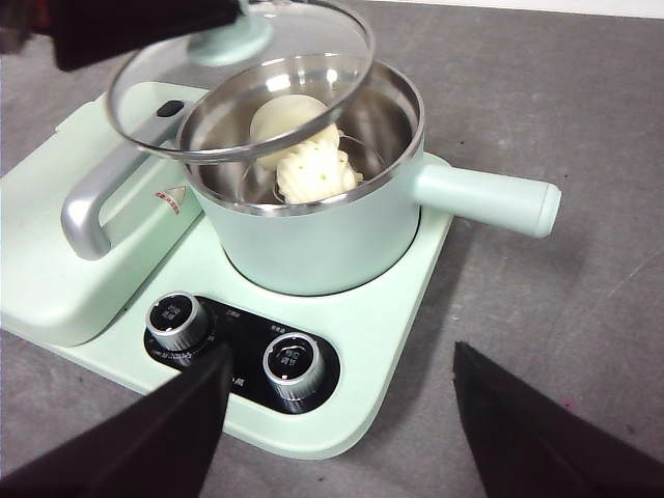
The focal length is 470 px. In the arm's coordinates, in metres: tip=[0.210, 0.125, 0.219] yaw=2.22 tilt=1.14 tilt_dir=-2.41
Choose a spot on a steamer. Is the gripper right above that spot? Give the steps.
Steamer: at (302, 244)
Spot straight below the gripper: below the image
Error right in the image ≈ -0.038 m
Error up in the image ≈ 0.124 m
Image right, in the arm's axes = (cos(yaw), sin(yaw)) = (cos(2.22), sin(2.22)) = (-0.605, 0.797)
Image up, in the arm's axes = (-sin(yaw), cos(yaw)) = (-0.797, -0.605)
Move = error right × image right + error up × image up = -0.038 × (-0.605, 0.797) + 0.124 × (-0.797, -0.605) = (-0.076, -0.105) m
Goal = tip + move = (0.210, 0.125) + (-0.076, -0.105) = (0.134, 0.020) m
Length of the move = √((-0.076)² + (-0.105)²) = 0.130 m
Lined up (within 0.02 m)? 0.130 ≥ 0.02, so no
